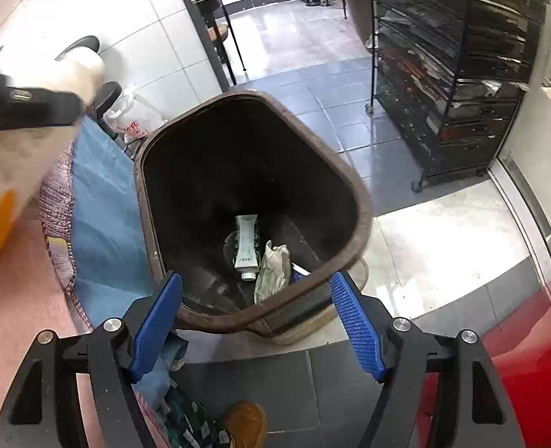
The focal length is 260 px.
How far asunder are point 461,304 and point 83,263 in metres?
0.843

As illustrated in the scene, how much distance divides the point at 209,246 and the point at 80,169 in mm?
310

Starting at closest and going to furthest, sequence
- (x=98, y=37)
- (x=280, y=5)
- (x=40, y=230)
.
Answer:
(x=40, y=230) → (x=98, y=37) → (x=280, y=5)

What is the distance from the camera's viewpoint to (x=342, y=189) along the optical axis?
24.5cm

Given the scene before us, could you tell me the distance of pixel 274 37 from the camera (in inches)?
79.73

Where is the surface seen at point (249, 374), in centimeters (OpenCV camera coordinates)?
(-6.7, 42.3, 62.1)

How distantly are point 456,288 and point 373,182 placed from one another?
0.455 m

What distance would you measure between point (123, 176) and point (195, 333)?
0.527 meters

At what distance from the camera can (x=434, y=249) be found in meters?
0.674

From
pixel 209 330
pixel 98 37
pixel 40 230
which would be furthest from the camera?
pixel 98 37

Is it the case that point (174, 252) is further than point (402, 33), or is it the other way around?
point (402, 33)

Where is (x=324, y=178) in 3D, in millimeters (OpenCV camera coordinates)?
(55, -50, 278)

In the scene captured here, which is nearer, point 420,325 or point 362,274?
point 362,274

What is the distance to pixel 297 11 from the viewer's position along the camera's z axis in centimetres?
244.7

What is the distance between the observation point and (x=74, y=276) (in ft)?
0.394

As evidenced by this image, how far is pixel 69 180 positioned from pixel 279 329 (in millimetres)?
245

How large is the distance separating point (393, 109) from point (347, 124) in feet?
0.715

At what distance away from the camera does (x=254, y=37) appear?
2.127 meters

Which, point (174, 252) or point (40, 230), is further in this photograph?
point (174, 252)

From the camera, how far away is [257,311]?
18.4 centimetres

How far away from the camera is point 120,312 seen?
0.162m

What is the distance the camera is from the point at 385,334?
74mm

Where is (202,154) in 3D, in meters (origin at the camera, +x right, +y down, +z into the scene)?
(-0.119, -0.113, 0.393)
